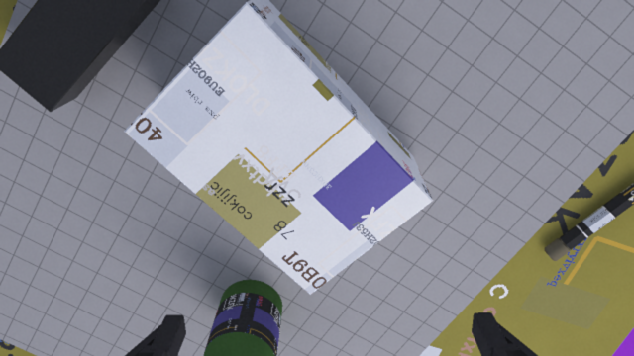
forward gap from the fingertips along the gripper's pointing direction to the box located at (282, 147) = 0.093 meters
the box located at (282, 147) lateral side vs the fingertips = left
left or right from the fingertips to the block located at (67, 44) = left
